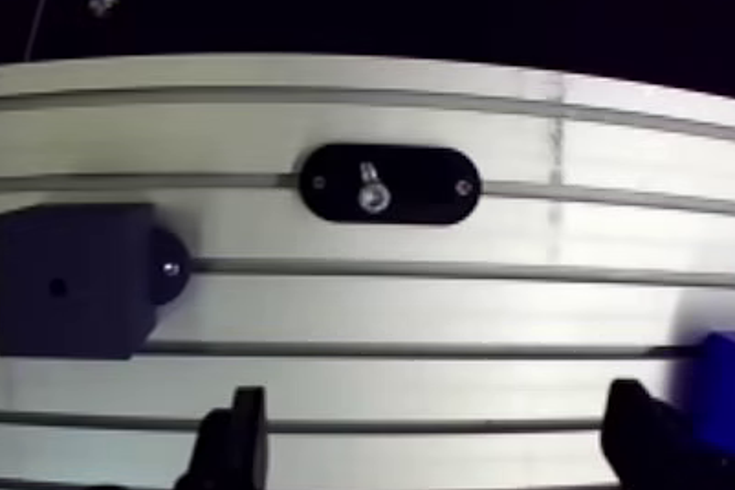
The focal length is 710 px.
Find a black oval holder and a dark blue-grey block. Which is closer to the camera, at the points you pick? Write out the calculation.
Black oval holder: at (431, 186), depth ≈ 38.9 cm
Dark blue-grey block: at (72, 281), depth ≈ 33.9 cm
Depths: 33.9 < 38.9
Answer: dark blue-grey block
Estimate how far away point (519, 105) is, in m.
0.40
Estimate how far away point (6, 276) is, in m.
0.34
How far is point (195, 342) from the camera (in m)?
0.43
